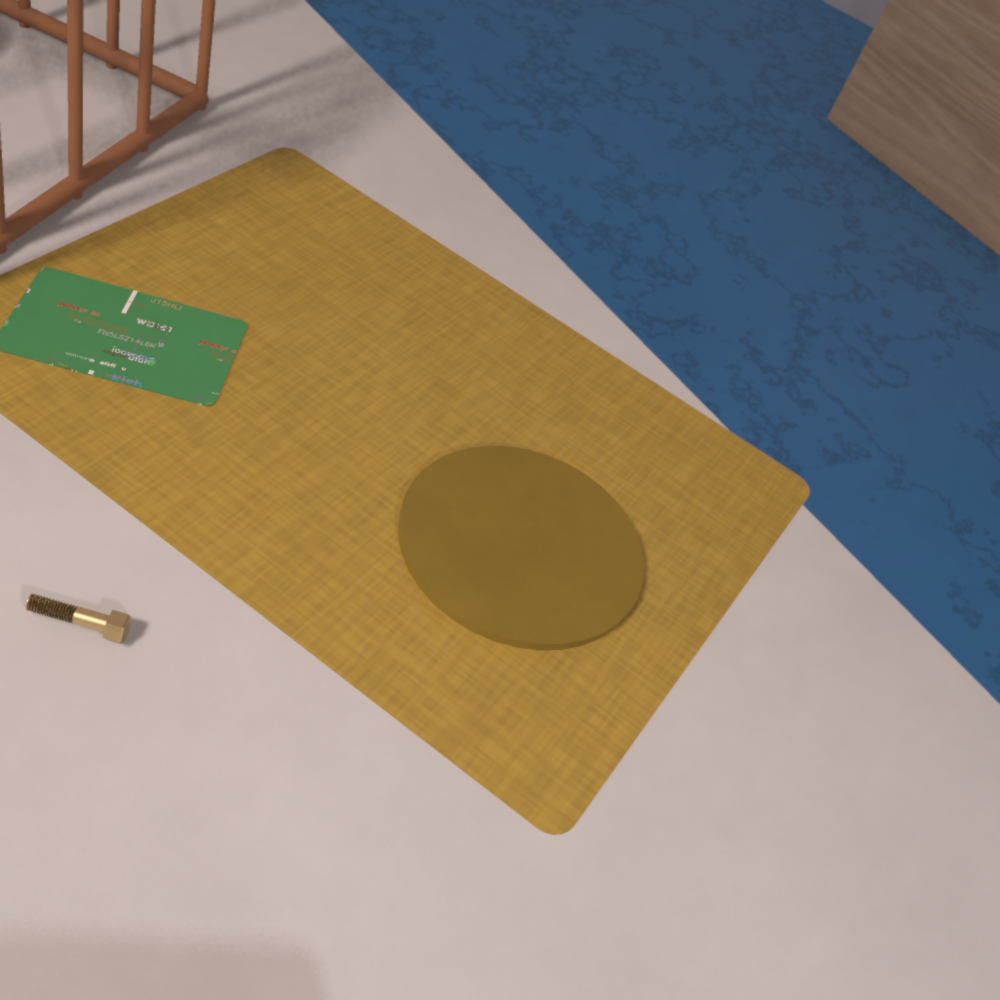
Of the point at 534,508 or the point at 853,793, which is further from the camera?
the point at 534,508

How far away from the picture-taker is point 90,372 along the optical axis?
439 mm

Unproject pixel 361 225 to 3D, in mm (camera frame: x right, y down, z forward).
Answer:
(-66, -131, 549)

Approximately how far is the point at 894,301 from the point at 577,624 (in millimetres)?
1911

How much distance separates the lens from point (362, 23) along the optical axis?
230.8cm

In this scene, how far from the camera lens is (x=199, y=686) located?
0.364m

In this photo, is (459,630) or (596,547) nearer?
(459,630)

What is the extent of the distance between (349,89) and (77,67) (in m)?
0.196

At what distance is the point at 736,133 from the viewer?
7.954 ft

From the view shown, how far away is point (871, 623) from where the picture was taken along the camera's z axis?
0.463 metres

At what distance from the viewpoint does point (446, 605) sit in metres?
0.406

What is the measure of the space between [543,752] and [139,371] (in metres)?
0.215

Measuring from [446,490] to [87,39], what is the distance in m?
0.322

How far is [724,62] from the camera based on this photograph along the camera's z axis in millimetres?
2645

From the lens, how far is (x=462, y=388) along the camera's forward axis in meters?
0.491

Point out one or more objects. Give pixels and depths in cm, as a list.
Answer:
- coaster [520, 548]: 43.4 cm

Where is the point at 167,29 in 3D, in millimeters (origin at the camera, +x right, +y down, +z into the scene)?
(-180, -255, 620)

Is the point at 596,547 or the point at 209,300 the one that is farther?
the point at 209,300
